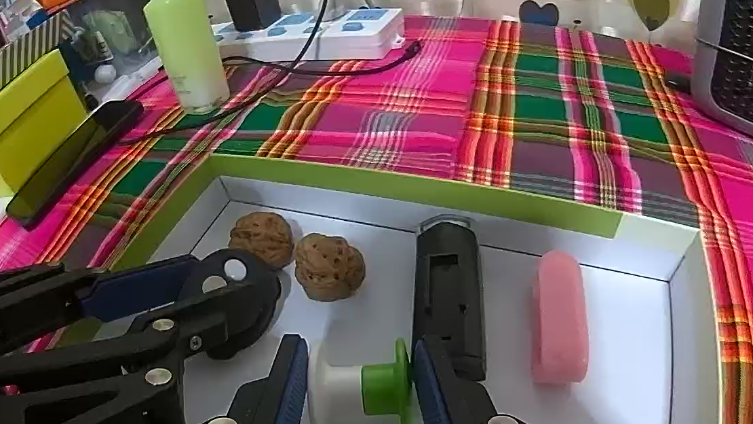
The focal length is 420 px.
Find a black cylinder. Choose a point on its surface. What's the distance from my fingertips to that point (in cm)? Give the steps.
Where the fingertips would meet: at (360, 358), depth ~ 12.9 cm
Black cylinder: at (447, 290), depth ~ 14.8 cm
Forward = object depth - fingertip depth = 14.8 - 12.9 = 1.9 cm
Right of the fingertips ~ 3.1 cm
Down from the fingertips ~ -1.9 cm
Distance = sqrt(forward**2 + right**2 + down**2) = sqrt(1.9**2 + 3.1**2 + (-1.9)**2) = 4.1 cm
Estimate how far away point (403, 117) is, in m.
0.264
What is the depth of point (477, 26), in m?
0.370
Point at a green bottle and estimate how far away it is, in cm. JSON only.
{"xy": [181, 28], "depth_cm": 27.4}
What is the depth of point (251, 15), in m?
0.373
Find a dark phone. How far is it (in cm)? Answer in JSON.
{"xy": [76, 161], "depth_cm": 29.9}
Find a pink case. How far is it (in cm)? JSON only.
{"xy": [561, 327], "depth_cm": 12.8}
